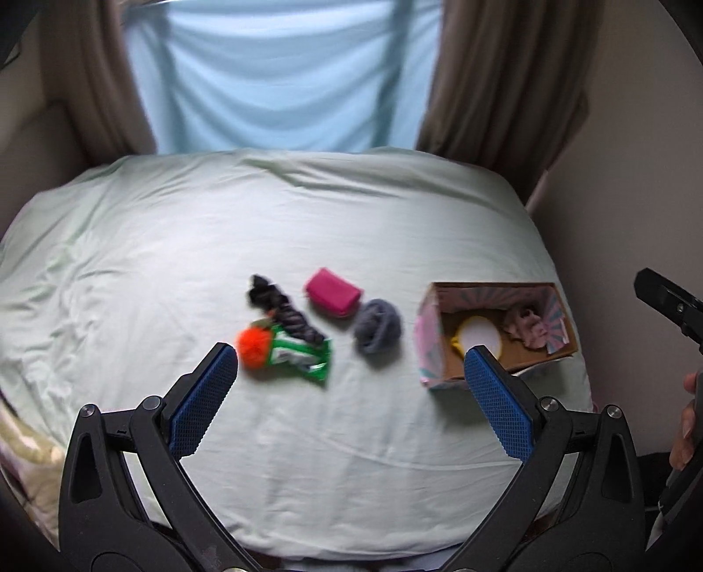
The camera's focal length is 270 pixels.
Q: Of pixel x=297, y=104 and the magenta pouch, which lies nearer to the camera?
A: The magenta pouch is closer to the camera.
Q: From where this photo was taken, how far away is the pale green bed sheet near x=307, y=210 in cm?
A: Around 67.8 centimeters.
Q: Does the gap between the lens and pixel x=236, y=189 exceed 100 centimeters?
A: no
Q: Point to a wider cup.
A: I can't answer that: there isn't a wider cup in the photo.
